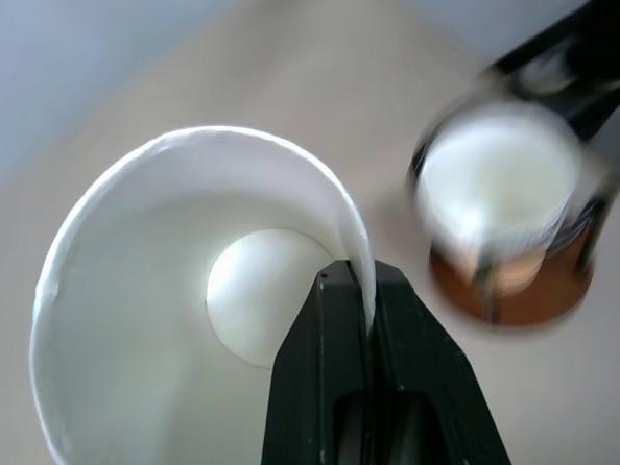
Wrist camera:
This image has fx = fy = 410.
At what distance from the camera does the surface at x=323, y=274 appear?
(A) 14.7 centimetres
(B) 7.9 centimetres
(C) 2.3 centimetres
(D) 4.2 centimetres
(B)

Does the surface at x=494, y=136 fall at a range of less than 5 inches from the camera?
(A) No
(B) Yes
(A)

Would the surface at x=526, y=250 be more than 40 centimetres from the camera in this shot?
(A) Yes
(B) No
(B)

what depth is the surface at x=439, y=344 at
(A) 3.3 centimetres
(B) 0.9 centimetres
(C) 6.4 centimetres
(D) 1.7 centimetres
(C)

